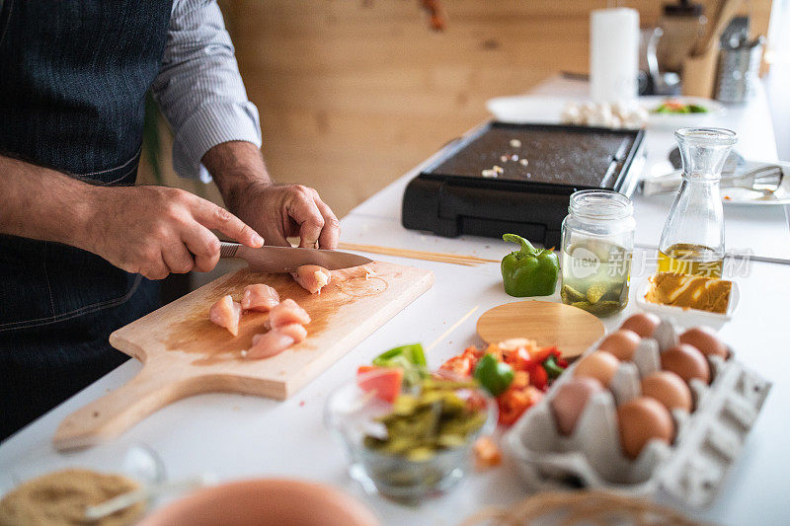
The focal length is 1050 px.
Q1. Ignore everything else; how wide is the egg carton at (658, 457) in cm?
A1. Around 12.3 cm across.

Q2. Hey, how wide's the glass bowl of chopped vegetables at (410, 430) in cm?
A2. About 13.0 cm across.

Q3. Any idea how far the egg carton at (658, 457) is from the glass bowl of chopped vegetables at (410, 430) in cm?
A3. approx 19.5 cm

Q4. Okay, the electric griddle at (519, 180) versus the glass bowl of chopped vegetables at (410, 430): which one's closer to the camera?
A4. Looks like the glass bowl of chopped vegetables.

